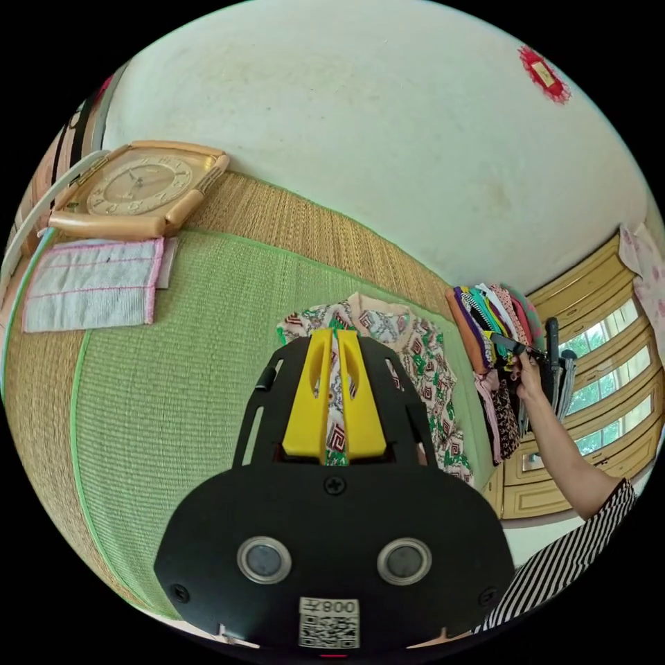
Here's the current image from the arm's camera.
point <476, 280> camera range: 42.6 inches.
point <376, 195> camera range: 23.9 inches.
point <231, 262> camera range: 13.9 inches.
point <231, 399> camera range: 10.7 inches.
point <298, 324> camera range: 15.1 inches.
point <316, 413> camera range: 2.9 inches.
